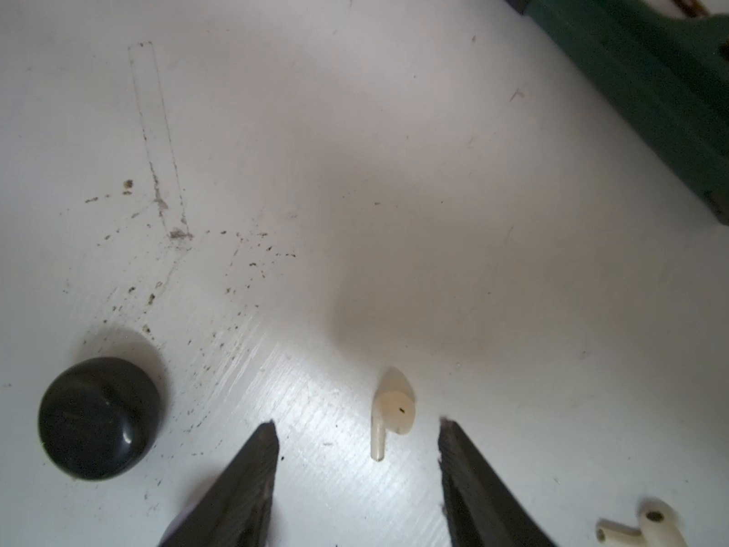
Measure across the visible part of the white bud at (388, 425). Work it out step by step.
True size ≈ 1.8 cm
Edge pixels: (371, 425), (412, 426)
Apparent size = √((412 - 371)² + (426 - 425)²) = 41 px
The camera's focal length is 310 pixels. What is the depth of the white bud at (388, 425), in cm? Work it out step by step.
Distance = focal length × true size / apparent size = 310 × 1.8 / 41 = 13.6 cm
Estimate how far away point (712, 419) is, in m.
0.130
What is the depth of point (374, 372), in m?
0.138
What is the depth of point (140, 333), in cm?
14.4
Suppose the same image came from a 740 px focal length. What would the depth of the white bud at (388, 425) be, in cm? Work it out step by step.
Distance = focal length × true size / apparent size = 740 × 1.8 / 41 = 32.5 cm
